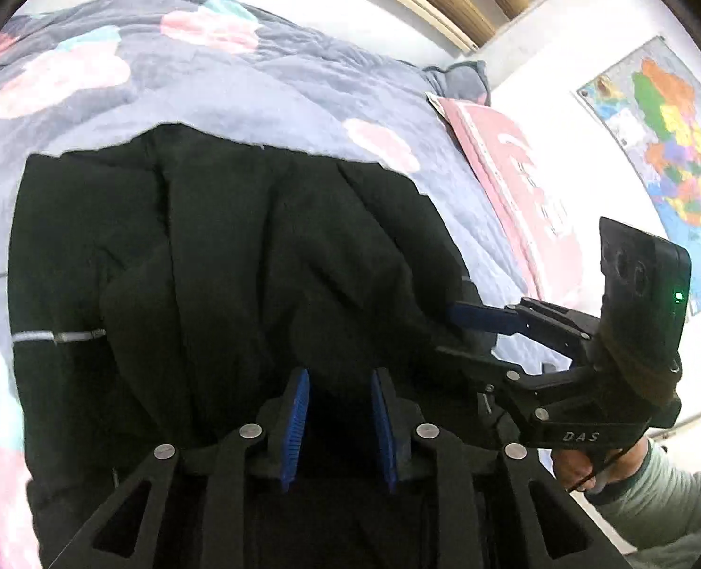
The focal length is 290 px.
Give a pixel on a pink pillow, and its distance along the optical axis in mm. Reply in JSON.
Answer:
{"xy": [514, 175], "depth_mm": 655}

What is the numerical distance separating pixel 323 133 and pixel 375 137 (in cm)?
13.4

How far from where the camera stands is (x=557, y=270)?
616 millimetres

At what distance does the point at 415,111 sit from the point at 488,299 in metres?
0.528

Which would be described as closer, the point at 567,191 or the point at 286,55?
the point at 286,55

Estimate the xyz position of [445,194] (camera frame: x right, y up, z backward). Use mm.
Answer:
(186, 177, -533)

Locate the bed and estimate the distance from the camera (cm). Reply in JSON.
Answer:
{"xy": [254, 85], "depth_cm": 35.4}

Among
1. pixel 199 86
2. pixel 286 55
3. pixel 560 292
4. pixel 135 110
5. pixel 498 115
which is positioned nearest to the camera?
pixel 135 110

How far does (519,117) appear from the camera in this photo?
0.850 metres

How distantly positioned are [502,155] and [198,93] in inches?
28.94

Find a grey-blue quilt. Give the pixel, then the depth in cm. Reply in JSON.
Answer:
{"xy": [301, 104], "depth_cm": 39.5}

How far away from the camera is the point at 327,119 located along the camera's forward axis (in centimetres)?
41.4

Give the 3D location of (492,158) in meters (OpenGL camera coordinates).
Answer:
(0.386, 0.346, -0.670)

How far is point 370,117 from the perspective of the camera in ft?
1.664

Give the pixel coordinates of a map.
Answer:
[669,156]

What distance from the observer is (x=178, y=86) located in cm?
27.2

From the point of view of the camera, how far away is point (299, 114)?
379mm

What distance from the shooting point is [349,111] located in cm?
47.2

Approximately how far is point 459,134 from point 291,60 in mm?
495

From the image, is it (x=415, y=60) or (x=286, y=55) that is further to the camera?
(x=415, y=60)

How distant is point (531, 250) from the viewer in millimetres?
618
